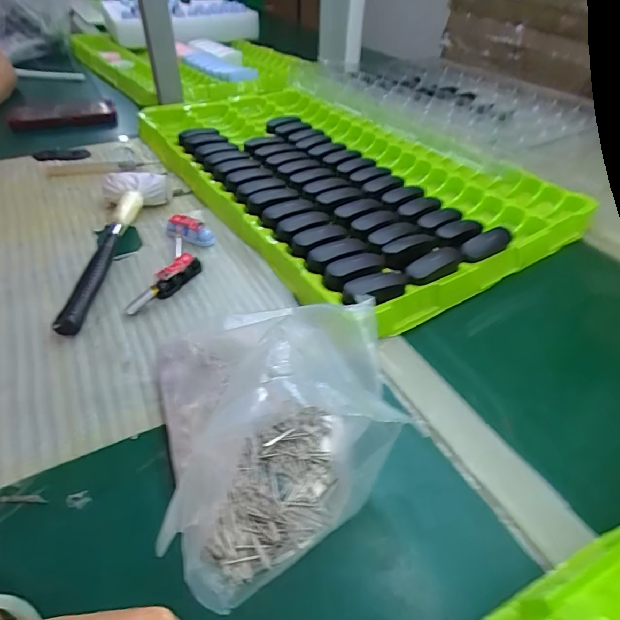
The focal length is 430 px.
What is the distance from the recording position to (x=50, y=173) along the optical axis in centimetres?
58.2

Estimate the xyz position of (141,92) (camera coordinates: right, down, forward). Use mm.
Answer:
(-288, -373, 731)

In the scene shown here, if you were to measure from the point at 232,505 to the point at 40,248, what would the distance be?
36.4 centimetres

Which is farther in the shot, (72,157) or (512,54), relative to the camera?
(512,54)

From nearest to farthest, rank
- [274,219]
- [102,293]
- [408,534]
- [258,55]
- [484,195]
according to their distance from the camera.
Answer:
[408,534], [102,293], [274,219], [484,195], [258,55]

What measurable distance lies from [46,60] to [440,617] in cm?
119.1

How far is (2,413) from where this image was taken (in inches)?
12.44

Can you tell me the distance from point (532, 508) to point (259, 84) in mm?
810

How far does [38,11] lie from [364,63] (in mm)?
684

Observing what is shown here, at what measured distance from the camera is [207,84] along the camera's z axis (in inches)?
32.26

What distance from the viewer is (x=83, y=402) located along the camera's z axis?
323 millimetres

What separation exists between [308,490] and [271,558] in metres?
0.047

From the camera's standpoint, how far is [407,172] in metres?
0.621

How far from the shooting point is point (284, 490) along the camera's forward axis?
28.0cm

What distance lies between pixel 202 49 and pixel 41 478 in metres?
1.037

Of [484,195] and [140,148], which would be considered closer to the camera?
[484,195]

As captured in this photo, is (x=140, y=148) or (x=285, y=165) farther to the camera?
(x=140, y=148)

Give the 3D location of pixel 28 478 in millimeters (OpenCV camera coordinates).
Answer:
(-186, 111, 282)

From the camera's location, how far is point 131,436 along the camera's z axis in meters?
0.307

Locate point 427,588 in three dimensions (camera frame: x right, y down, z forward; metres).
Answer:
(0.072, 0.169, 0.260)

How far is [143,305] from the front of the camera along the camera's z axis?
0.395 metres

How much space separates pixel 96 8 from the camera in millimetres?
1239

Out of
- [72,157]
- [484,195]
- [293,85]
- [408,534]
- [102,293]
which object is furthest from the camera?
[293,85]
